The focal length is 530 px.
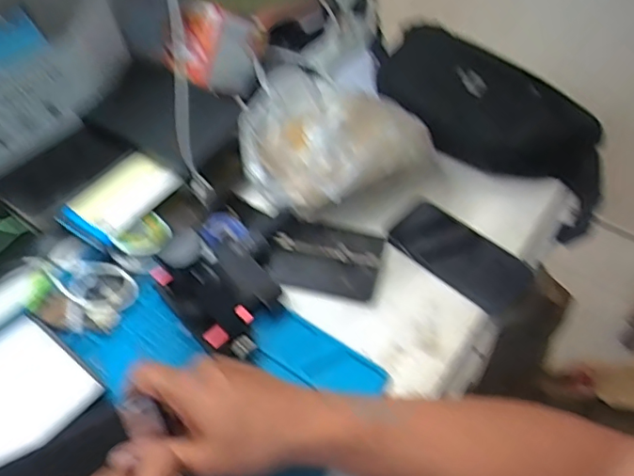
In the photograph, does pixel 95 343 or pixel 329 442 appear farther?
pixel 95 343

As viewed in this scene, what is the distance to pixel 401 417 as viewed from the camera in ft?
1.280

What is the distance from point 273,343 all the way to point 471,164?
34.5 cm

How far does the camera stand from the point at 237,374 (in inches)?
15.13

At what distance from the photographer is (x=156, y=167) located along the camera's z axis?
550mm

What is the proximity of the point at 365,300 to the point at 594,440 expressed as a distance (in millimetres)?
228

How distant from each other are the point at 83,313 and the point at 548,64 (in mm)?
1143

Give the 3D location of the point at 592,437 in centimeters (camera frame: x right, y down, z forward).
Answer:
(19.3, 14.0, 36.8)

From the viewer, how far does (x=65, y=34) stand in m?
0.539

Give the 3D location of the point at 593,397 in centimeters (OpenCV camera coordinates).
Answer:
(49.2, 28.4, 93.7)

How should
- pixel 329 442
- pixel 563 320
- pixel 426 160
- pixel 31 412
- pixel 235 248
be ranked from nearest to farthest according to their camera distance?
pixel 329 442
pixel 31 412
pixel 235 248
pixel 426 160
pixel 563 320

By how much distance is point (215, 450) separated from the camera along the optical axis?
0.355m

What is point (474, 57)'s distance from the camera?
64.9cm

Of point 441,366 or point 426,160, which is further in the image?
point 426,160

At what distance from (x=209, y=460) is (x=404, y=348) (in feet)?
0.696

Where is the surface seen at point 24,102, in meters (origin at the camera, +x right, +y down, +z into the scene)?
(-0.302, -0.140, 0.543)

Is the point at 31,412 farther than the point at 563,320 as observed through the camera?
No

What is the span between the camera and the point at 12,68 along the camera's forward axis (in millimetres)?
516

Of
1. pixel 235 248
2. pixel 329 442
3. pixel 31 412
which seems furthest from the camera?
pixel 235 248

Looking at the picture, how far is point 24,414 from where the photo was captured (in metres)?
0.431

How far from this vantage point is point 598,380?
1.002m

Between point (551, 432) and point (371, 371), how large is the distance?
0.153 meters

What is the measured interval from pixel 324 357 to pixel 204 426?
142mm
